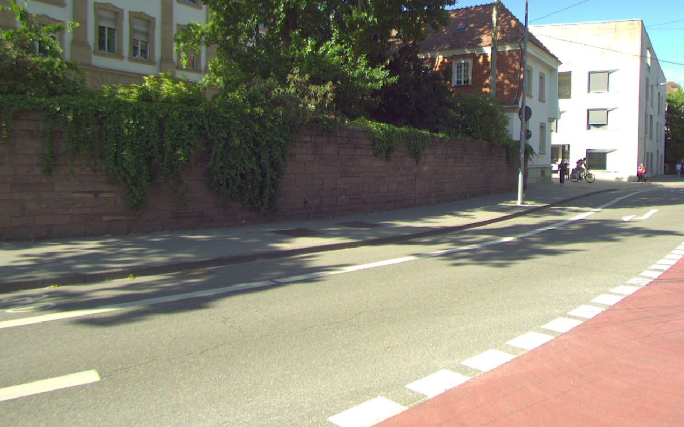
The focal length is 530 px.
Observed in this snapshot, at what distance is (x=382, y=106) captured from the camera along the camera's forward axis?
2198cm

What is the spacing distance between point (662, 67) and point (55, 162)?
6616cm

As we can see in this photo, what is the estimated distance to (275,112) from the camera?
12406mm

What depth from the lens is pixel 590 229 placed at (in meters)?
13.1

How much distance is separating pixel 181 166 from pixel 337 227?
3.61m

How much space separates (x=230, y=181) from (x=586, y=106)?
146 ft

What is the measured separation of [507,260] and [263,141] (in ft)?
19.4

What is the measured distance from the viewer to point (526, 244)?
10.7 m

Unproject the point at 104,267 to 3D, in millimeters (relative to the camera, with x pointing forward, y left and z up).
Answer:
(7780, 3408, -735)

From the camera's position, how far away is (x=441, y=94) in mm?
21149

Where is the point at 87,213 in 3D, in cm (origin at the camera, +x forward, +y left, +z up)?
(1012, 479, 0)

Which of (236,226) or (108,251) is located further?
(236,226)

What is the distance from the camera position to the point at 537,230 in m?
13.1

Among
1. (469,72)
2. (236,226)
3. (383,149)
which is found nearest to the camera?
(236,226)

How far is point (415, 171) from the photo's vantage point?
17471 mm

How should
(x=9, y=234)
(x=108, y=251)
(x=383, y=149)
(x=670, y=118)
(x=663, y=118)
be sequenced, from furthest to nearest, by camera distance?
(x=670, y=118), (x=663, y=118), (x=383, y=149), (x=9, y=234), (x=108, y=251)

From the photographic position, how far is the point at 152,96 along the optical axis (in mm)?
10801

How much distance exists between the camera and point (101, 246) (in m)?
9.13

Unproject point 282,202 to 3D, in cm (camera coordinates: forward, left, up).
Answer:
(1295, 142, 27)

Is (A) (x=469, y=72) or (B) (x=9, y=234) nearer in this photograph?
(B) (x=9, y=234)

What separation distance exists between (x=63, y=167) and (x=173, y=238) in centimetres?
233

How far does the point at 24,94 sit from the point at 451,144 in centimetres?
1418

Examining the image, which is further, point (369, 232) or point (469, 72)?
point (469, 72)
